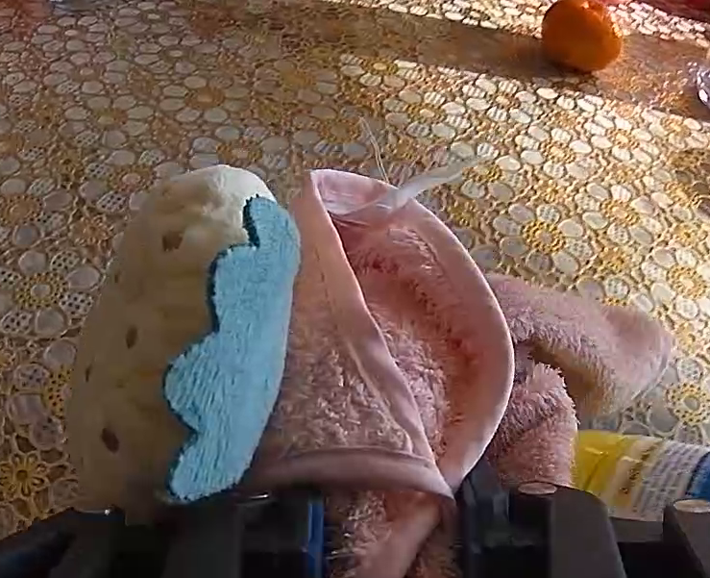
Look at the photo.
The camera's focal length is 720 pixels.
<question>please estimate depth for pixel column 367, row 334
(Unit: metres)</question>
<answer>0.123 m</answer>
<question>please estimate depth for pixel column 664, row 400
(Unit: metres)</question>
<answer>0.241 m</answer>
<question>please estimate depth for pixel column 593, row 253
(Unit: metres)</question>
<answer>0.288 m</answer>
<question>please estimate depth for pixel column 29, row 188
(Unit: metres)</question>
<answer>0.268 m</answer>
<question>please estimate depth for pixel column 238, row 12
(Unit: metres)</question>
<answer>0.386 m</answer>
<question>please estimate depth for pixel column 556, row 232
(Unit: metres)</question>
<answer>0.293 m</answer>
